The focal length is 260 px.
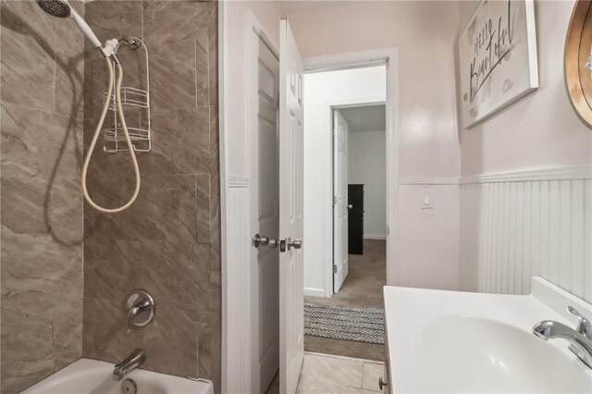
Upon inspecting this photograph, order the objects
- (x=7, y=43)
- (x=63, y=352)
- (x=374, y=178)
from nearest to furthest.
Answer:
(x=7, y=43)
(x=63, y=352)
(x=374, y=178)

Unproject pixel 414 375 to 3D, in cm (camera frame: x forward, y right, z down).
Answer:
(55, 25, 37)

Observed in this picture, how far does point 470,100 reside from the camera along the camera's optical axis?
149 cm

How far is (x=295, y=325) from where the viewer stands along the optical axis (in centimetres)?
164

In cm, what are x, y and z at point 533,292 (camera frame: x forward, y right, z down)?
(86, 78, 31)

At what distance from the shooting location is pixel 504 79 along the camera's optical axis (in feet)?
3.60

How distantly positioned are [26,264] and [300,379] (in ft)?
5.27

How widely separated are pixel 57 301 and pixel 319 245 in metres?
2.13

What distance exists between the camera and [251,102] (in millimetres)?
1349

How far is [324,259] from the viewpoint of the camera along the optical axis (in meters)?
2.85

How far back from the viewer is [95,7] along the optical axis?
49.6 inches

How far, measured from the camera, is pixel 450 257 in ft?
5.73

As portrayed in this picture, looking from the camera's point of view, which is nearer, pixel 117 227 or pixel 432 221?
pixel 117 227

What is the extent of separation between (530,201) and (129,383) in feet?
5.89

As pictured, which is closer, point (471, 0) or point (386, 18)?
point (471, 0)

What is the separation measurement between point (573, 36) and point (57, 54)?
75.2 inches

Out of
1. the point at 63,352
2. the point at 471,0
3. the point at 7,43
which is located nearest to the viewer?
the point at 7,43

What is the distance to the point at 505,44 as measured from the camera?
109 cm

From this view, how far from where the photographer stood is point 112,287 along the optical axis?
4.13ft

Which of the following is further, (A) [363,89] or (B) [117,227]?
(A) [363,89]

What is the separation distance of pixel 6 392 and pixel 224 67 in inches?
61.0

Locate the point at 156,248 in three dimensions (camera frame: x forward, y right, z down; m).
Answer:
(1.19, -0.63, 0.23)

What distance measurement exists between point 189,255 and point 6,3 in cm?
122
